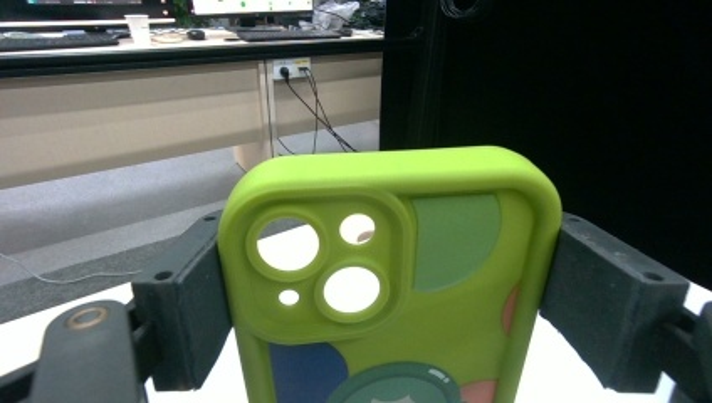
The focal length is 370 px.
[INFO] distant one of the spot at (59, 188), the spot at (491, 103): The spot at (59, 188).
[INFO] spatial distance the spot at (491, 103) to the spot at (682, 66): 0.52 m.
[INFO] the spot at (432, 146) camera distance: 1.50 m.
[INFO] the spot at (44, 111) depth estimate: 1.24 m.
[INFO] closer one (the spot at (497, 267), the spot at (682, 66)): The spot at (497, 267).
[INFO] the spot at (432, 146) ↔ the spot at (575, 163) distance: 0.56 m.
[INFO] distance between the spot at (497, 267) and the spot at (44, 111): 1.63 m.
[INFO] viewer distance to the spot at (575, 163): 1.06 m.
